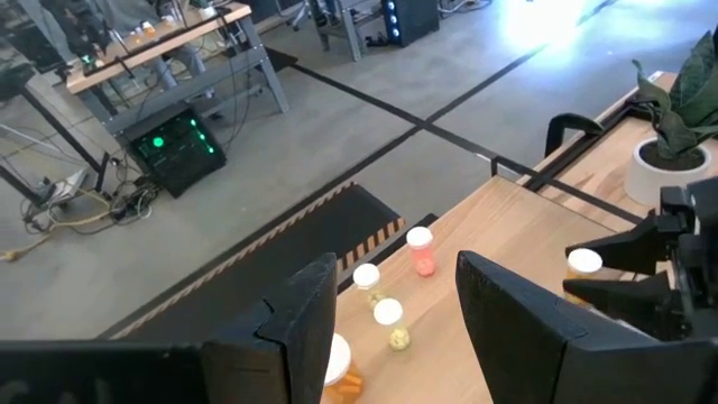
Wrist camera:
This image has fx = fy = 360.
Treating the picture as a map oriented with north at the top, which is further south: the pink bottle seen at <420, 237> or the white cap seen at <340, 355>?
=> The white cap
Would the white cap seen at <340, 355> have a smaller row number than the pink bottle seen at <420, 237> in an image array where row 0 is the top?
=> No
